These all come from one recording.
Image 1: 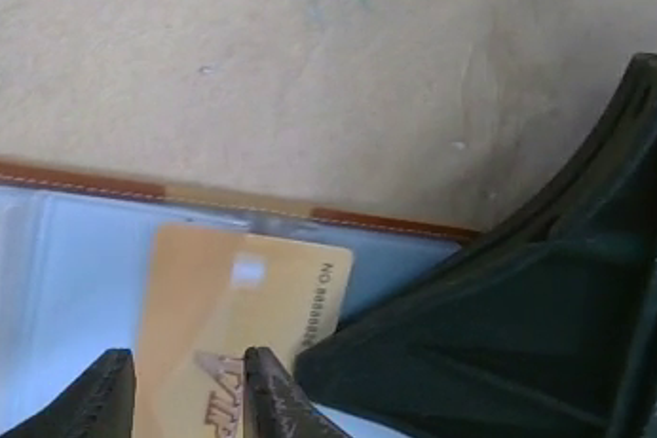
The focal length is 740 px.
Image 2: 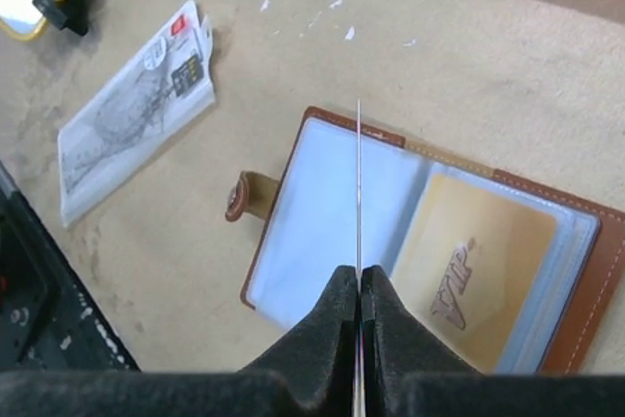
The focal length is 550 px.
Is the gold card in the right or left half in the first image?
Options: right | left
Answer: left
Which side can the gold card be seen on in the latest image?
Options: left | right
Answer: right
